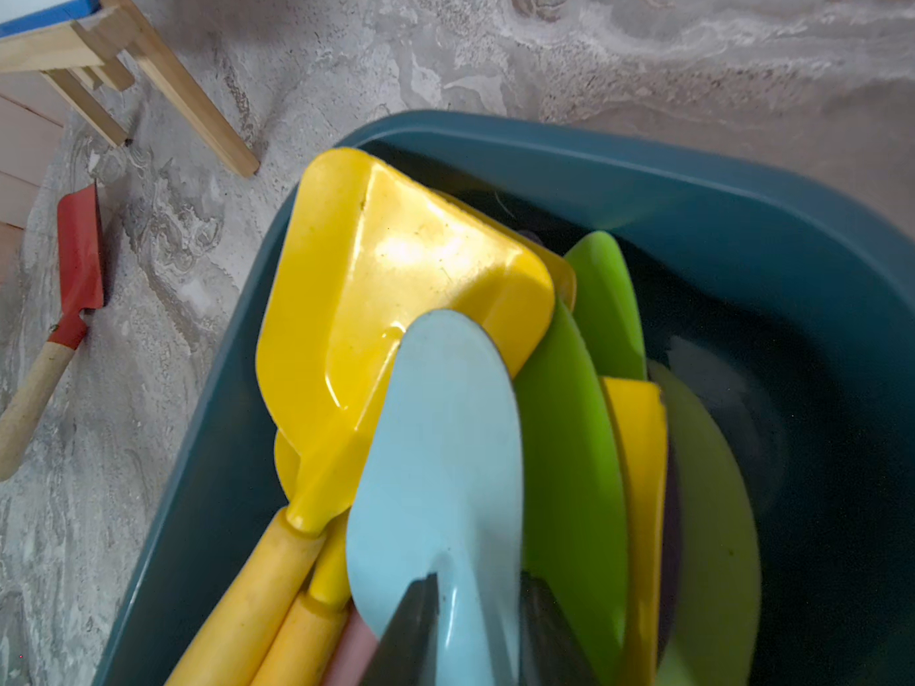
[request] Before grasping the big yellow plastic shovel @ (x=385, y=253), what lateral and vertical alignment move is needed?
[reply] left: 2.7 centimeters; up: 5.6 centimeters
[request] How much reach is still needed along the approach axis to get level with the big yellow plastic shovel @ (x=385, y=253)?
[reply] around 5.4 centimeters
